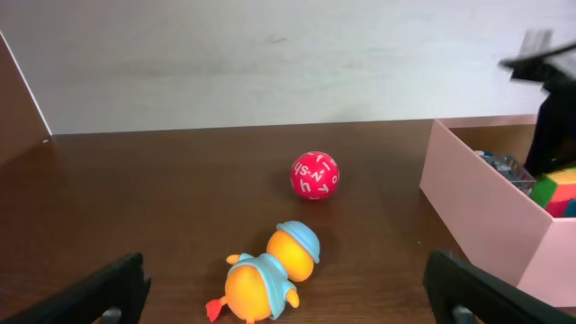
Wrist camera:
forward TCP travel left to the red ball at column 315, row 172	25.6 centimeters
the duck at column 258, row 287 separation from fingertips	16.0 centimeters
the blue hat at column 299, row 230 lateral offset from jaws	right 1.1 centimeters
